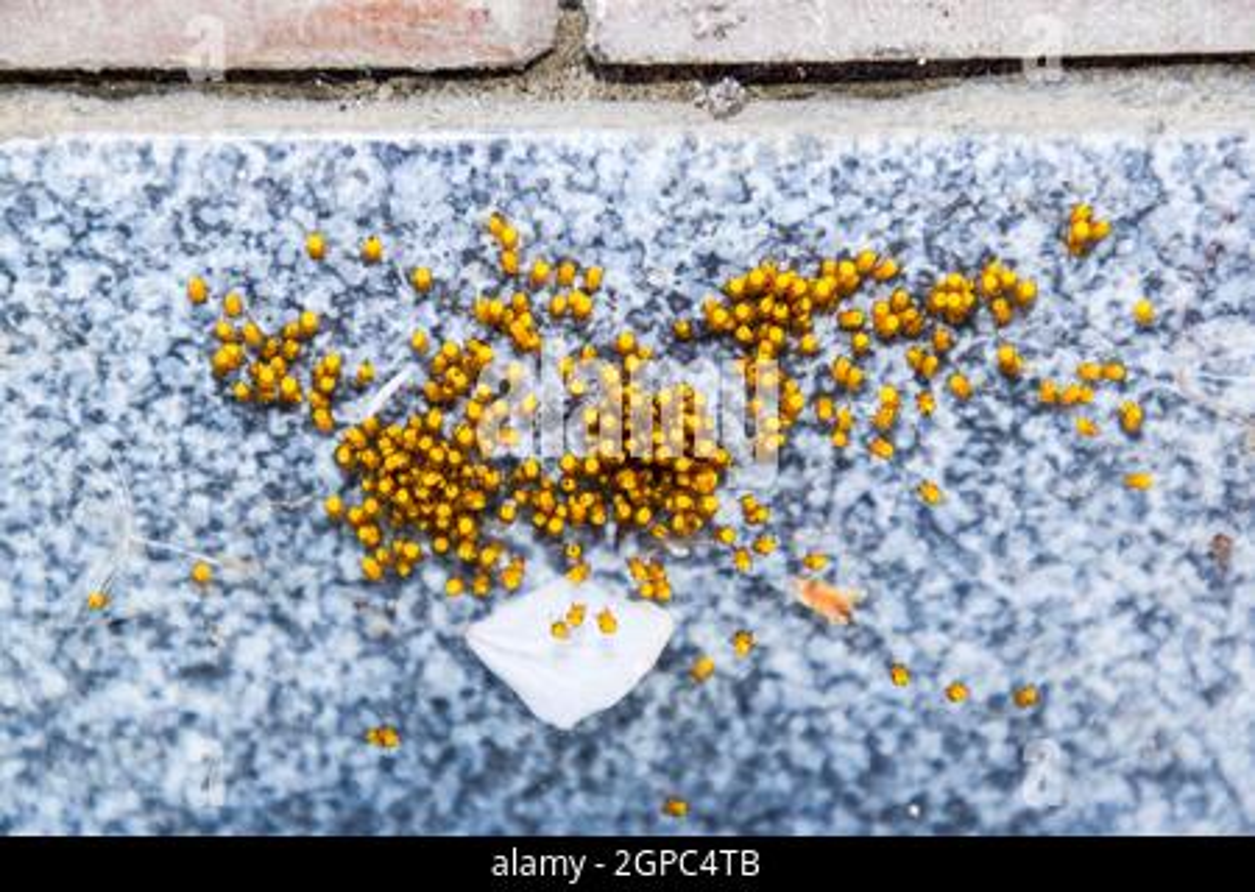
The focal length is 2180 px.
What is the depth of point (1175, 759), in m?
0.171
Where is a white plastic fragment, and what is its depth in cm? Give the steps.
Pixel: (570, 659)
Opposite edges: (472, 650), (665, 645)
Span in pixels = √((665 − 472)² + (650 − 645)²) = 193 px
Actual span ≈ 1.5 cm
Distance = focal length × actual span ÷ span in pixels = 2180 × 1.5 ÷ 193 = 16.9 cm
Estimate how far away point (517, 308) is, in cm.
16.6
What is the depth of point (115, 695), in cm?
17.2
